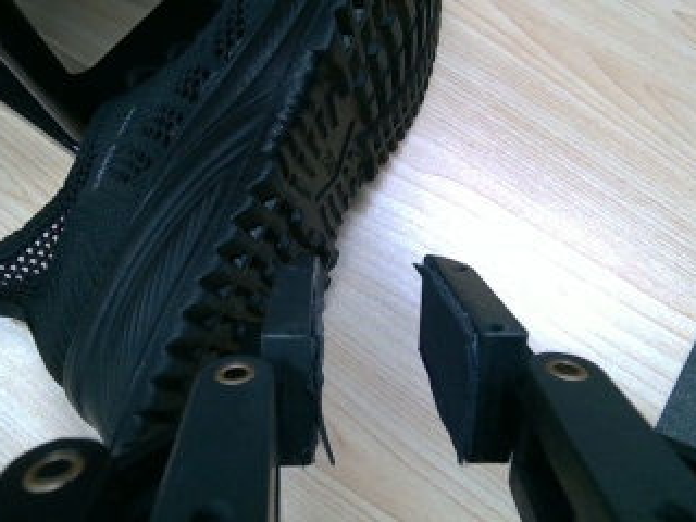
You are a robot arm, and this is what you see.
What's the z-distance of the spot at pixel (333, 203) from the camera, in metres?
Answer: 0.184 metres.
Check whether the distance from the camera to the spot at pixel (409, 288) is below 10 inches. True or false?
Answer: True.
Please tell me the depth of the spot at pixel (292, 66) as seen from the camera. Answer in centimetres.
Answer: 14.1 centimetres.
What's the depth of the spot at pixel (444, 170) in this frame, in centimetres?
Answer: 23.1 centimetres.
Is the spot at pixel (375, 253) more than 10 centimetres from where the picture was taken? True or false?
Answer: True.
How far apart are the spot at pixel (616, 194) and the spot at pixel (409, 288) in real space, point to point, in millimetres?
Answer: 113 millimetres.
